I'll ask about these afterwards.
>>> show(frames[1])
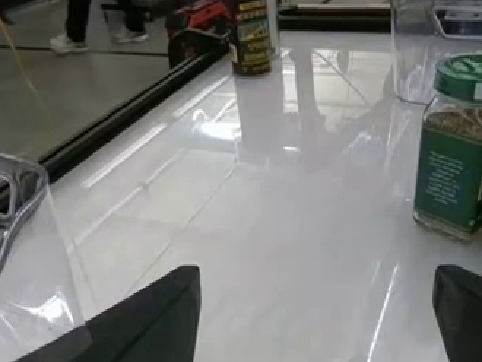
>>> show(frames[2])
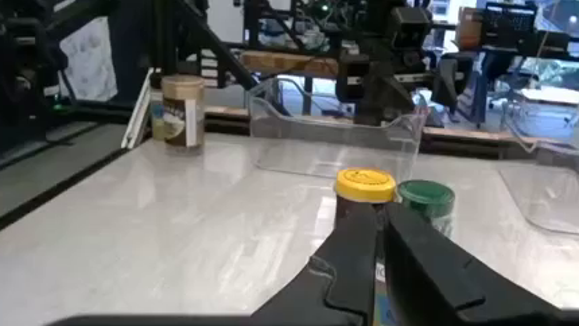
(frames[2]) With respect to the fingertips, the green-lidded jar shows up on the right side of the frame.
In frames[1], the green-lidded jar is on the right.
